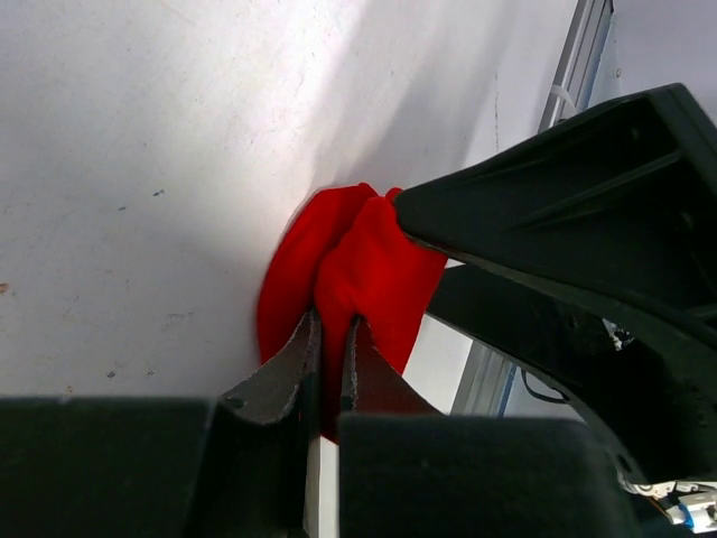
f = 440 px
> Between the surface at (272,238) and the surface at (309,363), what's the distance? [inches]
Approx. 2.2 inches.
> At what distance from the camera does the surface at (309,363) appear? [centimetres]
Approx. 9.9 centimetres.
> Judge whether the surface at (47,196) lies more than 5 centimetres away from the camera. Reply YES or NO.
YES.
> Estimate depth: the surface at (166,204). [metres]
Approx. 0.112 metres.
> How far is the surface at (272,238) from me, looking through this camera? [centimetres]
Approx. 14.2 centimetres.
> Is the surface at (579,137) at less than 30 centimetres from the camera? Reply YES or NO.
YES.
